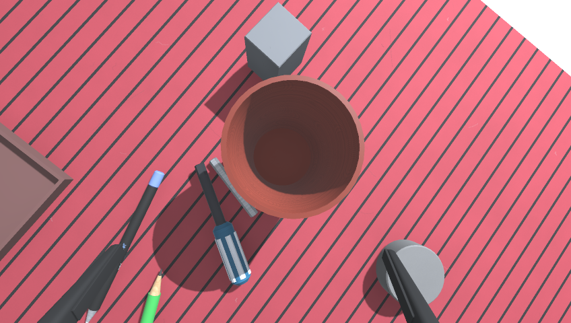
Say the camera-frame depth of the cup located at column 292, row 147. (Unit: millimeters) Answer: About 236 millimeters.
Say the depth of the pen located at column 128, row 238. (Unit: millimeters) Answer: About 215 millimeters.
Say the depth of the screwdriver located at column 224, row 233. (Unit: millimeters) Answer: About 214 millimeters.
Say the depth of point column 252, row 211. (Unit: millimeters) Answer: About 227 millimeters.
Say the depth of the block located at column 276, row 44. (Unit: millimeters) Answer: About 189 millimeters.
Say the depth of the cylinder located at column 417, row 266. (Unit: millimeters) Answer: About 222 millimeters.
